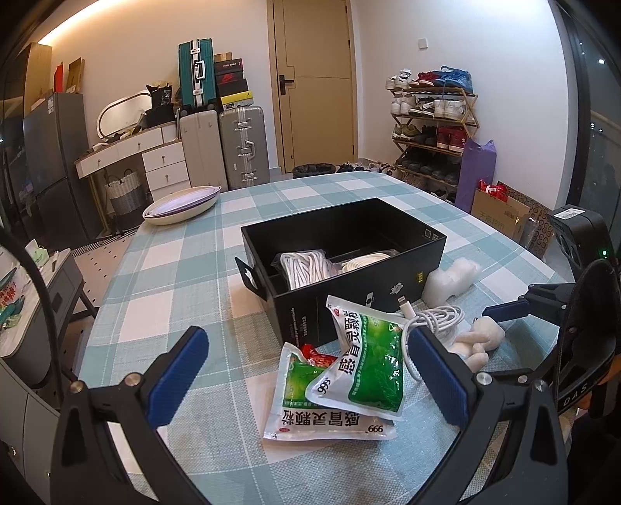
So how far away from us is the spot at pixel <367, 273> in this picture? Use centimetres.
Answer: Approximately 17.7 cm.
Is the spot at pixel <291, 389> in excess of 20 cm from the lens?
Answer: No
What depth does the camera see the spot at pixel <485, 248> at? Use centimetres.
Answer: The spot at pixel <485, 248> sits about 31.5 cm away.
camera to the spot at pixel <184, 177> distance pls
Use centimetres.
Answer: 160.1 cm.
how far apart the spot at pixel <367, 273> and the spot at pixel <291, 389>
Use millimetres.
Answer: Estimated: 100 mm.
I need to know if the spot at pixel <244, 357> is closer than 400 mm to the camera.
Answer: Yes
